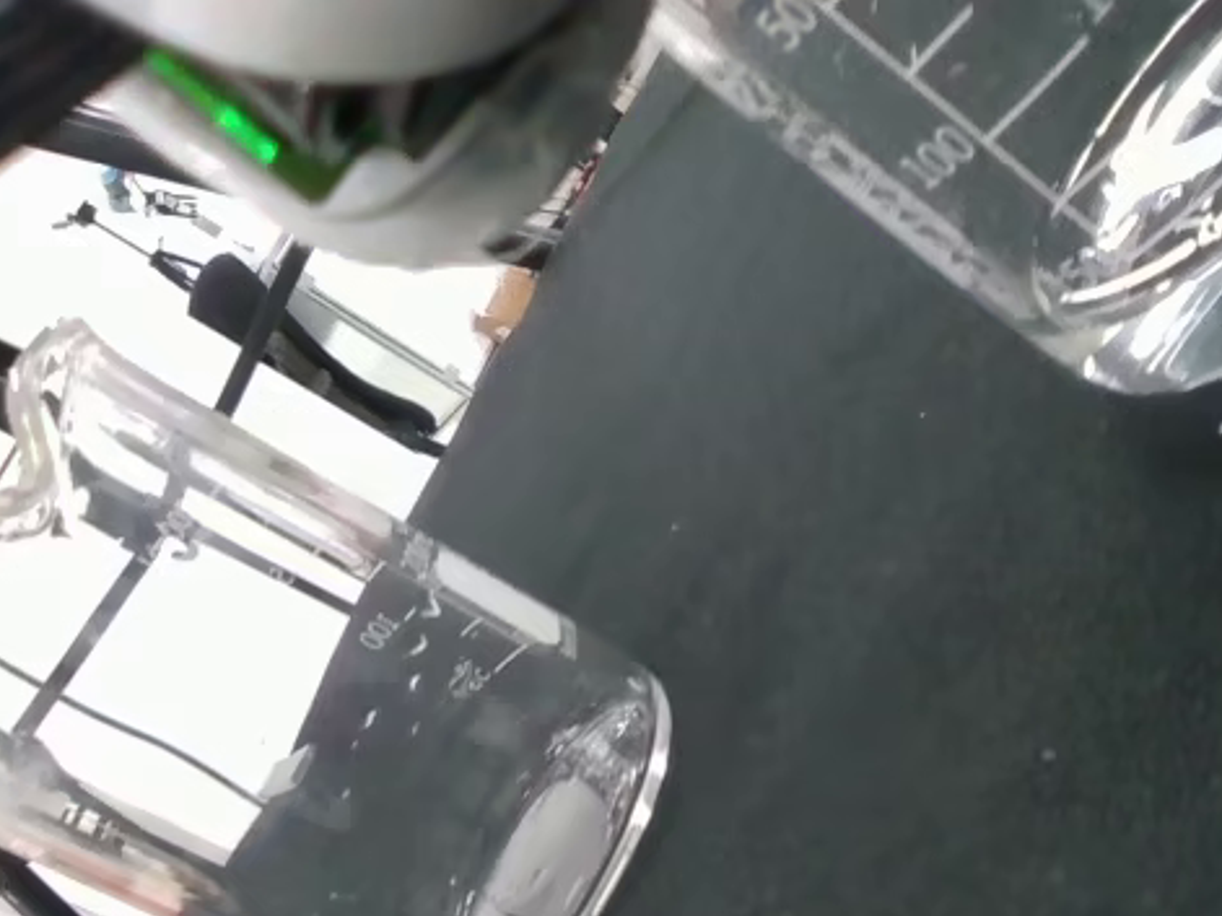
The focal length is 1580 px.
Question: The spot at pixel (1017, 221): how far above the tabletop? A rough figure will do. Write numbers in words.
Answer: three centimetres

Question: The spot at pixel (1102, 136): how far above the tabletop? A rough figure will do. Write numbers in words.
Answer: three centimetres

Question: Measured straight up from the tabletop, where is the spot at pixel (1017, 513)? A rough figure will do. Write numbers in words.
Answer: zero centimetres

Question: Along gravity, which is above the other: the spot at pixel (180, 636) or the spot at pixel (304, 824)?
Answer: the spot at pixel (180, 636)

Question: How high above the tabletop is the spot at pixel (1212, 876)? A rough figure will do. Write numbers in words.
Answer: zero centimetres

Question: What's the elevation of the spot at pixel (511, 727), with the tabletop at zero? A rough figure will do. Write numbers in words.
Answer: two centimetres

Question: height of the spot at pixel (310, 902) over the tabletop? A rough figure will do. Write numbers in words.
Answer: three centimetres

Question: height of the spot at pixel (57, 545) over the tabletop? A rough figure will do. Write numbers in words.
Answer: eight centimetres

